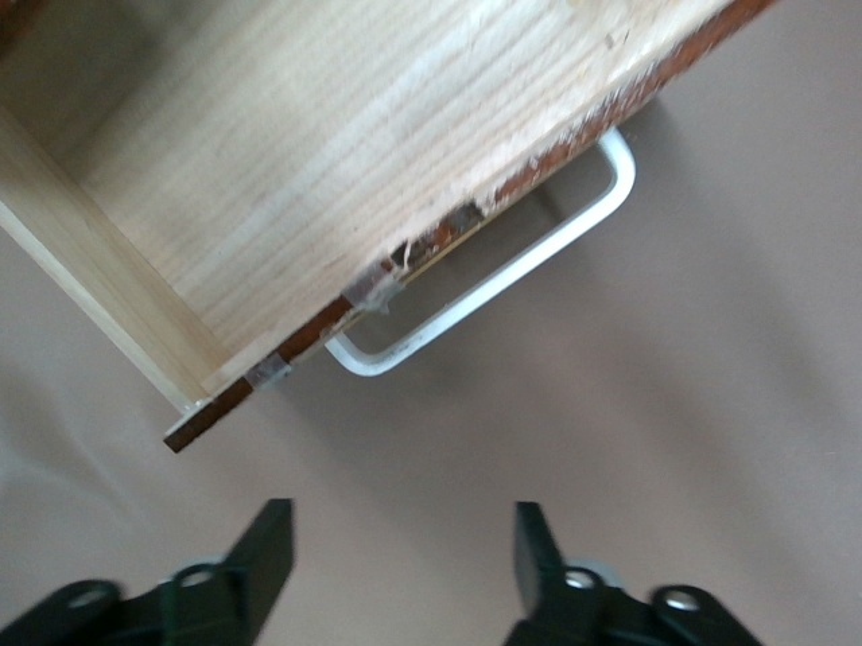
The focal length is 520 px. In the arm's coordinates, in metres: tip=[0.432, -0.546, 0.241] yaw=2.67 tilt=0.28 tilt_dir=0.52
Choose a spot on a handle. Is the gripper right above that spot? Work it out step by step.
Handle: at (497, 277)
Spot straight below the gripper: (471, 307)
Error right in the picture ≈ 0.023 m
Error up in the picture ≈ 0.056 m
Picture right, in the arm's axes = (cos(yaw), sin(yaw)) = (cos(2.67), sin(2.67)) = (-0.891, 0.454)
Picture up, in the arm's axes = (-sin(yaw), cos(yaw)) = (-0.454, -0.891)
Move = error right * picture right + error up * picture up = 0.023 * (-0.891, 0.454) + 0.056 * (-0.454, -0.891) = (-0.046, -0.039) m
Goal = tip + move = (0.432, -0.546) + (-0.046, -0.039) = (0.386, -0.585) m
Length of the move = sqrt((-0.046)^2 + (-0.039)^2) = 0.060 m
Lined up (within 0.02 m)? 0.060 >= 0.02, so no
